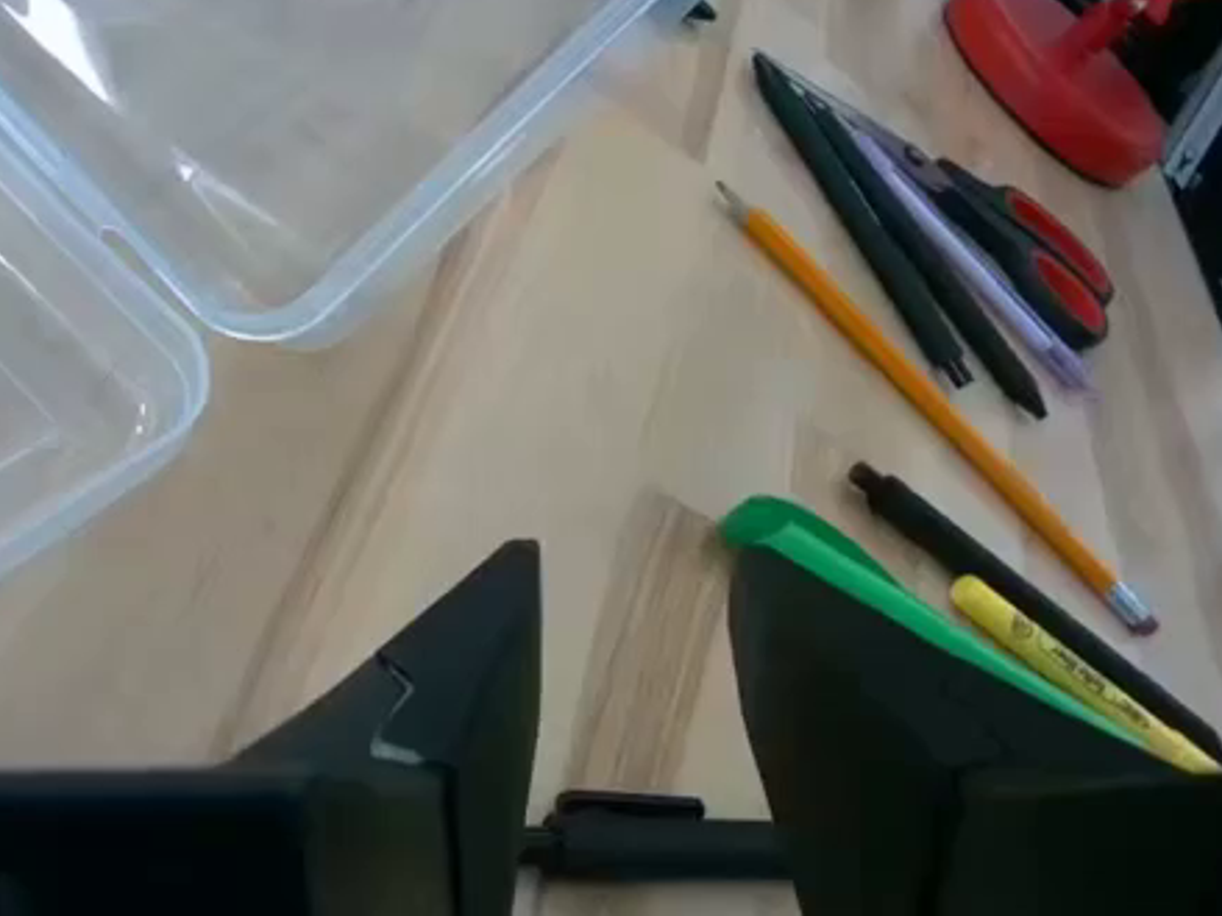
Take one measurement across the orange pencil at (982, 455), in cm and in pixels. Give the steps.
Real span ≈ 19.6 cm
Opposite edges: (718, 183), (1152, 631)
Apparent span = √((1152 − 718)² + (631 − 183)²) = 624 px
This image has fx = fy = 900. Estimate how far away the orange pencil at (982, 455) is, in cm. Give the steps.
Depth = focal length × real span / apparent span = 900 × 19.6 / 624 = 28.3 cm
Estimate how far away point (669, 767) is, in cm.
17.5
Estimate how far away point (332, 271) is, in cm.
19.2
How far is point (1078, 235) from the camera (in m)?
0.45
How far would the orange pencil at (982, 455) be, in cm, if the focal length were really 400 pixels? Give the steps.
Depth = focal length × real span / apparent span = 400 × 19.6 / 624 = 12.6 cm
